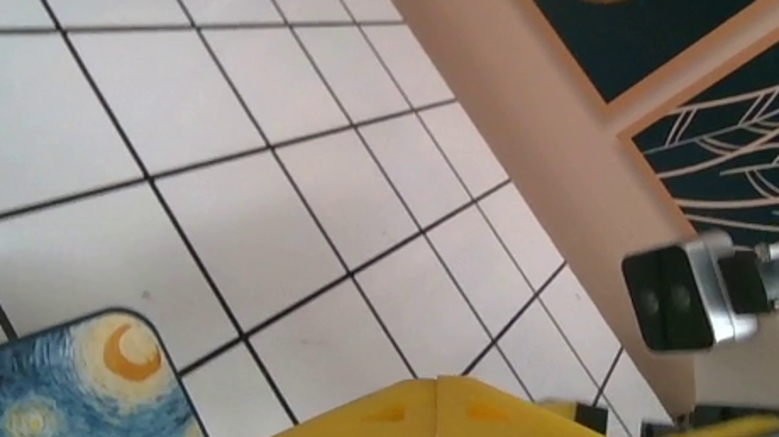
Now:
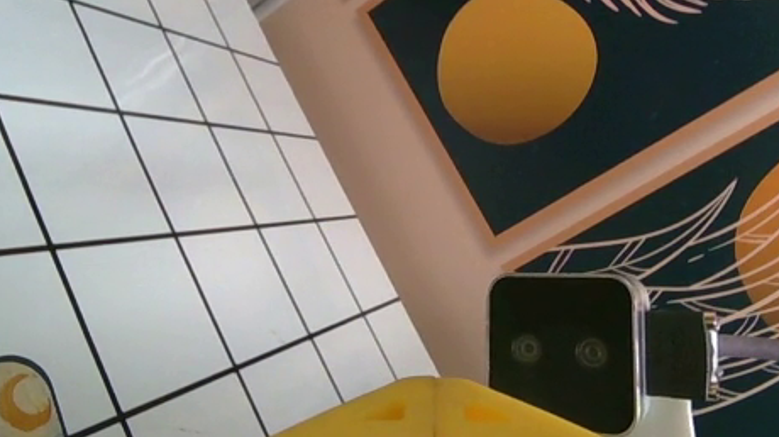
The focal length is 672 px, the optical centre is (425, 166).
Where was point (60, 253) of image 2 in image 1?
[158, 183]
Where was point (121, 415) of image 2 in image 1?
[242, 335]
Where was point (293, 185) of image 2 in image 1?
[387, 76]
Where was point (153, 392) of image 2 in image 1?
[270, 308]
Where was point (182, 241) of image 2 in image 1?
[278, 153]
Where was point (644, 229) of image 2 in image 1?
[778, 79]
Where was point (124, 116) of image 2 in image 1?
[201, 30]
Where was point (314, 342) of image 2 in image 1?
[426, 237]
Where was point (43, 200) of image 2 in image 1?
[133, 131]
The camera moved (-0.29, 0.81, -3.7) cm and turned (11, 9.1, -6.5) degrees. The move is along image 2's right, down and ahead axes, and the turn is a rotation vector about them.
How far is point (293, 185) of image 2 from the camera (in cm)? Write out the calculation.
In image 1: (387, 76)
Lens distortion: small
With the camera's turn undone = (387, 76) rotated by (-11, -9.1, 6.5) degrees = (282, 195)
Parallax in x = 282 − 293 = -11 px
Pixels from centre = 282 − 425 = -143 px
Depth = (focal length × move right − pixels from centre × move ahead) ÷ parallax = (672 × (-0.29) − (-143) × (-3.7)) ÷ (-11) = (-194.88 − 529.1) ÷ (-11) = -723.98 ÷ (-11) = 65.8 cm
